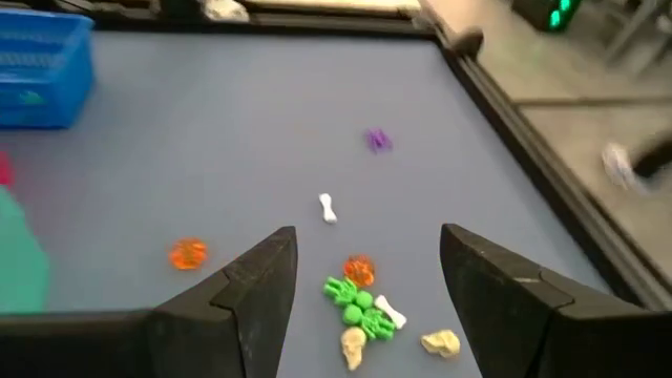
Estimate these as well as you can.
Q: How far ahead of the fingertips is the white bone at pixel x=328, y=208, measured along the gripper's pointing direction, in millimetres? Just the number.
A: 171
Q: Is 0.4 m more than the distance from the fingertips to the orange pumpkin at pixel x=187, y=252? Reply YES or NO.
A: YES.
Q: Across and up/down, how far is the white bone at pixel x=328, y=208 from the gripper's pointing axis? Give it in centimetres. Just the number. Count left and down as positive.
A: (1.7, 6.3)
